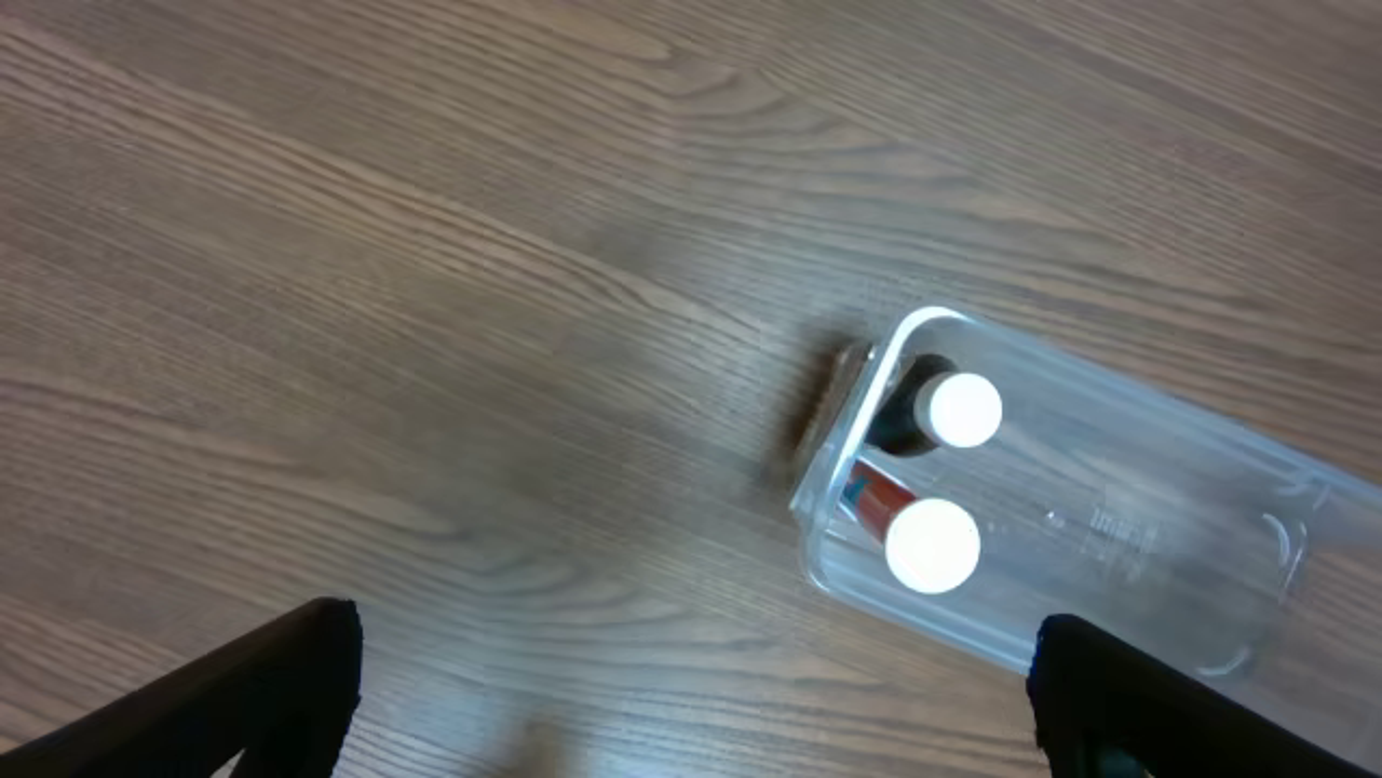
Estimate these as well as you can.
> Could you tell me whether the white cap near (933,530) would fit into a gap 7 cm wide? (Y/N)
Y
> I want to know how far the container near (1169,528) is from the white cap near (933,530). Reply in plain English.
distance from the container near (1169,528) to the white cap near (933,530) is roughly 24.8 cm
